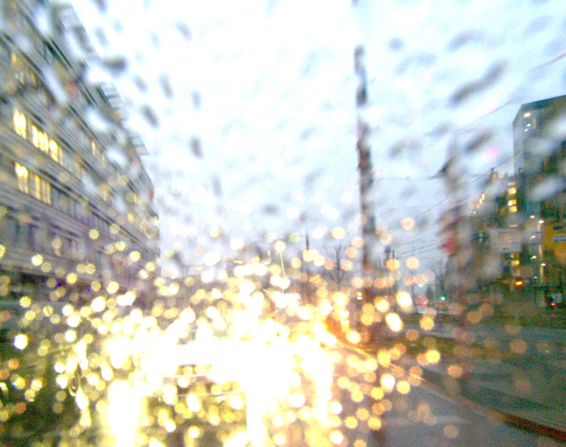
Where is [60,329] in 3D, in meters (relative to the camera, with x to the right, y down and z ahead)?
(-4.07, 1.85, 7.42)

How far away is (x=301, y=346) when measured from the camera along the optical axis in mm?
16292

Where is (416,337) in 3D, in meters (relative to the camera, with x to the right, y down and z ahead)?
(5.78, 5.33, 22.15)

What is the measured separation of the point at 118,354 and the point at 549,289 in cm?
7477

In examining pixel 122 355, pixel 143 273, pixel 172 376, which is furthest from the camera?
pixel 143 273

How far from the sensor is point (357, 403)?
7.57 m

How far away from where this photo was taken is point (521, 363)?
42.3 ft

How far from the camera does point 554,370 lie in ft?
38.3

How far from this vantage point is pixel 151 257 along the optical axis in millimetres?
63458

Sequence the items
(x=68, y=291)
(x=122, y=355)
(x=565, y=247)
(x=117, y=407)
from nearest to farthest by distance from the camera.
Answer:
1. (x=117, y=407)
2. (x=122, y=355)
3. (x=68, y=291)
4. (x=565, y=247)

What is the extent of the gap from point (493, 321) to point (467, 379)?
28.5 m

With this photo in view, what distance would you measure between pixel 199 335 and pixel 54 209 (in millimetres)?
25441

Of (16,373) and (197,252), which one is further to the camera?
(197,252)

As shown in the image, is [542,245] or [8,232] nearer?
[8,232]

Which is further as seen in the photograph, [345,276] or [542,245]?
[542,245]

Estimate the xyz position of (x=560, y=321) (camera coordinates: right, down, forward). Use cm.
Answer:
(1561, 610, 3067)

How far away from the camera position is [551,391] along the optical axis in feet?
29.2

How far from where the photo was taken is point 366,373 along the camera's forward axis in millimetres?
10529

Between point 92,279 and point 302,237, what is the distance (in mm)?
21170

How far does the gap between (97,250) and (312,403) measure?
33.5 m

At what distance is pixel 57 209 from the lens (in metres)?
28.3

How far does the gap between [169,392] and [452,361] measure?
28.5 feet

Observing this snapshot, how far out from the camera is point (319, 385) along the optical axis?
364 inches
